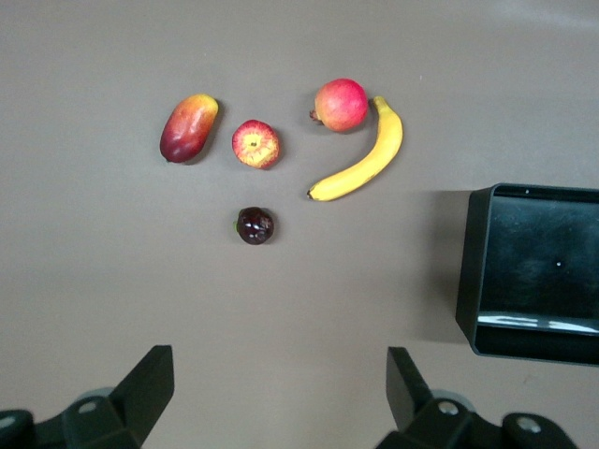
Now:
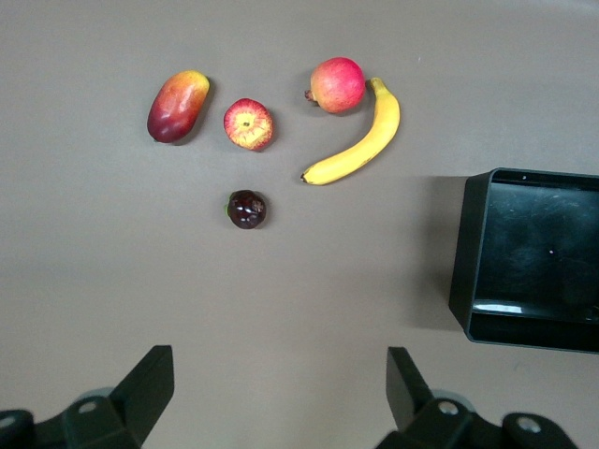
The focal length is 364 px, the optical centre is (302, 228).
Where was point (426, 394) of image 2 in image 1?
on the gripper
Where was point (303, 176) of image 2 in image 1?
[309, 192]
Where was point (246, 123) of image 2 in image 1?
[253, 144]
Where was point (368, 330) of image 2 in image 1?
[375, 343]
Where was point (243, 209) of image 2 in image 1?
[252, 225]
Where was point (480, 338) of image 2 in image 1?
[486, 351]
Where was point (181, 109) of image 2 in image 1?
[191, 131]
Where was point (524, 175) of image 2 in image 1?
[527, 189]
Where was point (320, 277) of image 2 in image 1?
[327, 290]
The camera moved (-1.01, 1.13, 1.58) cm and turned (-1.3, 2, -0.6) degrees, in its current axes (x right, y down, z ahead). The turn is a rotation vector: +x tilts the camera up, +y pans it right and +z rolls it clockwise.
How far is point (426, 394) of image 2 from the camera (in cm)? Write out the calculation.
In image 1: it moves with the camera, so can't triangulate
Depth ≈ 11.6 cm
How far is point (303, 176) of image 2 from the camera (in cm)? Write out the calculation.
In image 1: (309, 192)
Lens distortion: small
With the camera's turn undone = (309, 192) rotated by (1.3, -2, 0.6) degrees = (297, 184)
Parallax in y = 184 - 176 = 8 px, too small to triangulate
Depth ≈ 55.8 cm
